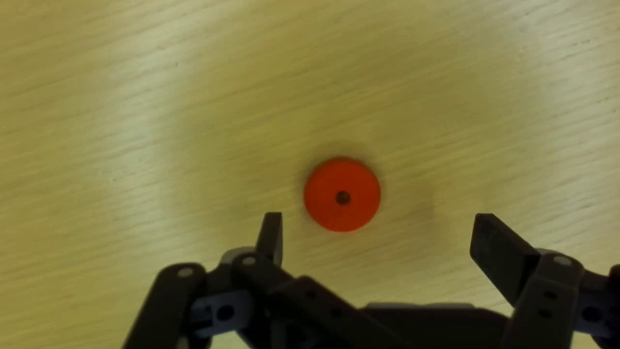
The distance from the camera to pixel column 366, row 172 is 16.7 cm.
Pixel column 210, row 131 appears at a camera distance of 17.5 cm.
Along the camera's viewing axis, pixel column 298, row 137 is 17.5 cm out.
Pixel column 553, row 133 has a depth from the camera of 17.1 cm.
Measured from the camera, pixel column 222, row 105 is 17.2 cm away.
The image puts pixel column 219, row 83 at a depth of 16.9 cm.
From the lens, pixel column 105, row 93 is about 17.2 cm away.
